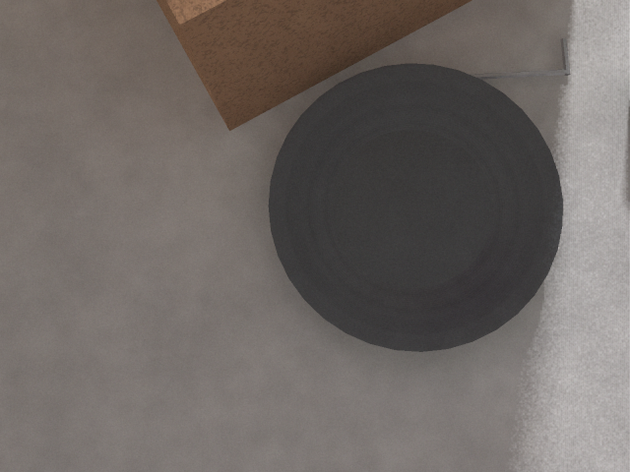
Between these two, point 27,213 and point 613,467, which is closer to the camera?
point 613,467

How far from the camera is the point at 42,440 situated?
463 millimetres

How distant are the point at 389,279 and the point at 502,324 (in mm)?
81

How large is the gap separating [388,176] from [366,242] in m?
0.050

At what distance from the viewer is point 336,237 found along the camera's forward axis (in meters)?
0.476

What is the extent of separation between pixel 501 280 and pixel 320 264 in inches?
4.88

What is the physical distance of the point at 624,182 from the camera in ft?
1.584

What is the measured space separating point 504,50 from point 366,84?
0.110m

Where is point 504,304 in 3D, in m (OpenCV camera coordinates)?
(0.127, 0.046, 0.453)

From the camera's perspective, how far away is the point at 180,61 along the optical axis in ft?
1.646

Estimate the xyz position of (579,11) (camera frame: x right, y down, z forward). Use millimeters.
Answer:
(196, -167, 503)

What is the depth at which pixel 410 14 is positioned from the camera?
46.7 cm

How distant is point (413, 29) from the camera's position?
499mm

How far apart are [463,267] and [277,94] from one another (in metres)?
0.178

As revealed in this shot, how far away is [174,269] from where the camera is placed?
47.9 cm

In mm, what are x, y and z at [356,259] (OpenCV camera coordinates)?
(29, 16, 474)

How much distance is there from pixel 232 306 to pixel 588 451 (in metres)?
0.261

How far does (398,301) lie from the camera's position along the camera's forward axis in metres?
0.465

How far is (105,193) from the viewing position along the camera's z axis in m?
0.488
